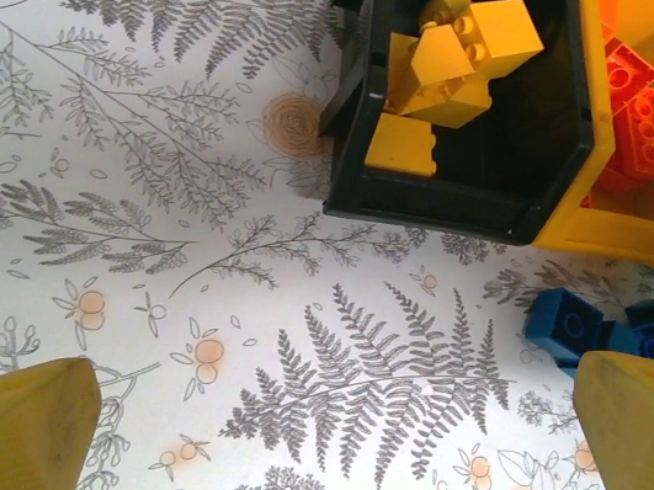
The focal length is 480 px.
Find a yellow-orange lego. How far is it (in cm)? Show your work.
Position in the image: (496, 31)
Endpoints: (482, 3), (515, 68)
Apparent size = sqrt((515 - 482)**2 + (68 - 3)**2) = 73 px
Physical size ~ 4.0 cm
Depth = focal length * physical size / apparent size = 480 * 4.0 / 73 = 26.3 cm
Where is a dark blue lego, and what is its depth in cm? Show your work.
Position in the image: (562, 326)
Endpoints: (547, 351), (581, 299)
Apparent size = sqrt((581 - 547)**2 + (351 - 299)**2) = 62 px
Physical size ~ 3.6 cm
Depth = focal length * physical size / apparent size = 480 * 3.6 / 62 = 27.9 cm
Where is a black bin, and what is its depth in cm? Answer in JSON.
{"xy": [508, 166], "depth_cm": 27.9}
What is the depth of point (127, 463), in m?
0.20
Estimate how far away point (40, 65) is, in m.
0.24
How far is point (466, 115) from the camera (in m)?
0.28
